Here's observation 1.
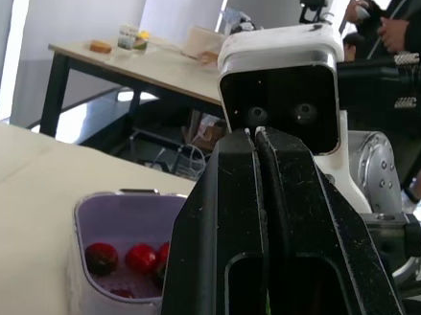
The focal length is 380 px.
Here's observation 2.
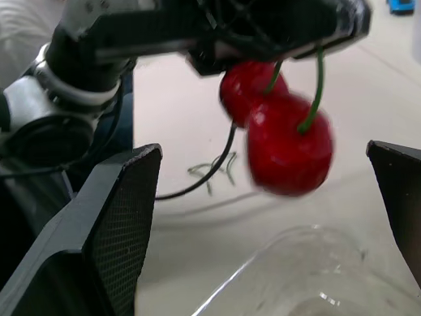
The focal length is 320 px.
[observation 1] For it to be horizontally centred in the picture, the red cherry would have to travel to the right.
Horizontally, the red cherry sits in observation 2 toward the right.
